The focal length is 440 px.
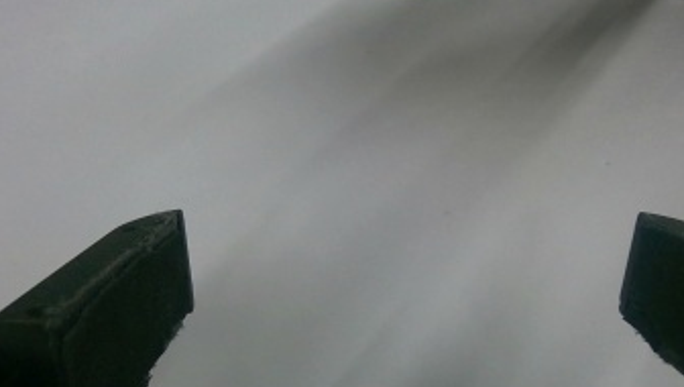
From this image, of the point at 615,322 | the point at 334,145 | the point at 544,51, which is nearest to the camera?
the point at 615,322

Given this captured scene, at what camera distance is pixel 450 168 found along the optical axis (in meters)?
0.19

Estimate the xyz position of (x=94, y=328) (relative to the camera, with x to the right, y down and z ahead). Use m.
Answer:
(-0.035, 0.019, 0.064)

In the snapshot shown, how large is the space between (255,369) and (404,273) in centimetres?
6.2

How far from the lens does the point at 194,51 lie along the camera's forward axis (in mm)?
250

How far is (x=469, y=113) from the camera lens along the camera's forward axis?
8.11 inches

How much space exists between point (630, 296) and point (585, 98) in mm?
164

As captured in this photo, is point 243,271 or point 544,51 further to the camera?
point 544,51

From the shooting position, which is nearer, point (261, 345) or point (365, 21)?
point (261, 345)

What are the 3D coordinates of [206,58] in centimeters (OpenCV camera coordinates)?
(-7.3, -7.4, 24.6)

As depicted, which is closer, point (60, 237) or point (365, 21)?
point (60, 237)

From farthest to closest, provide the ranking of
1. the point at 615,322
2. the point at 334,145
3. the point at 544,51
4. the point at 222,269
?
1. the point at 544,51
2. the point at 334,145
3. the point at 222,269
4. the point at 615,322

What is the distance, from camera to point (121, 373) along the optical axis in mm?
70

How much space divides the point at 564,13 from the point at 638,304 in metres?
0.23

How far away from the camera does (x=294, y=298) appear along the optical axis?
6.43 inches

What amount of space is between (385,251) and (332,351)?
4.2 centimetres

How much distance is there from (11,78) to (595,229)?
0.989ft

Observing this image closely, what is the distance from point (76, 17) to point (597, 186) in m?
0.31

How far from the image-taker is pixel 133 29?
26.7 centimetres

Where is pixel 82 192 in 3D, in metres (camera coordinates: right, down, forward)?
(-0.114, 0.000, 0.201)

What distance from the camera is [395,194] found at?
185mm

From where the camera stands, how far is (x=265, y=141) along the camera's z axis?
208mm

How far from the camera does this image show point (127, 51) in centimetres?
25.5
